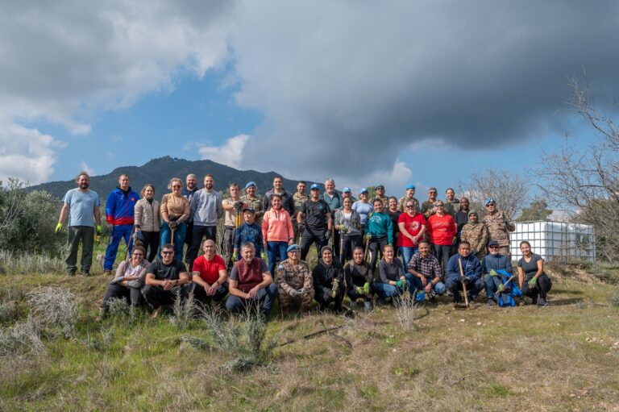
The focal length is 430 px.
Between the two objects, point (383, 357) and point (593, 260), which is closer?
point (383, 357)

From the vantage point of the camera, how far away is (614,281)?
13.4 metres

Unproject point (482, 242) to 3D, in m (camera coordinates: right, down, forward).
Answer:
(3.65, 0.77, 8.99)

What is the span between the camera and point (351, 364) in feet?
16.3

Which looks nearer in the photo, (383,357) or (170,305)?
(383,357)

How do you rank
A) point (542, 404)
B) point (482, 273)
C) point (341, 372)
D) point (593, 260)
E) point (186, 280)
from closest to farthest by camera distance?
1. point (542, 404)
2. point (341, 372)
3. point (186, 280)
4. point (482, 273)
5. point (593, 260)

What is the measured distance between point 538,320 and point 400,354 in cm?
306

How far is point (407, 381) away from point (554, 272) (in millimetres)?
10915

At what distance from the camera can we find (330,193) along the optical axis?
9133 mm

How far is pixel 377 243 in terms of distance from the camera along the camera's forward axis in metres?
8.67

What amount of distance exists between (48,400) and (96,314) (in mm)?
2571

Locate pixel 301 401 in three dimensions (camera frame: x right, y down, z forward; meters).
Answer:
(-0.07, 1.82, 3.98)

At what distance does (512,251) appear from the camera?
65.4 ft

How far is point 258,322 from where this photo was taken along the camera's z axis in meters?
5.32

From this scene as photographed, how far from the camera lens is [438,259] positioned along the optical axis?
9.07 metres

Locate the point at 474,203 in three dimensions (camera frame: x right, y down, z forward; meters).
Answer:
(9.38, -0.14, 24.25)

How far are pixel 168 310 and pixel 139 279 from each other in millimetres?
711

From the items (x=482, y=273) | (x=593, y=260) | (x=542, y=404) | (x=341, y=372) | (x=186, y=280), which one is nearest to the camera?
(x=542, y=404)

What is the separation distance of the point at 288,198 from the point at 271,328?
2.93 metres

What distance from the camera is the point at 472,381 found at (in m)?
4.25

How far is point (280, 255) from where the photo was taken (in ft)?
26.5

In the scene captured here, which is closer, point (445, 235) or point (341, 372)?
point (341, 372)

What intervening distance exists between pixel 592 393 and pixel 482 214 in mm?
19069
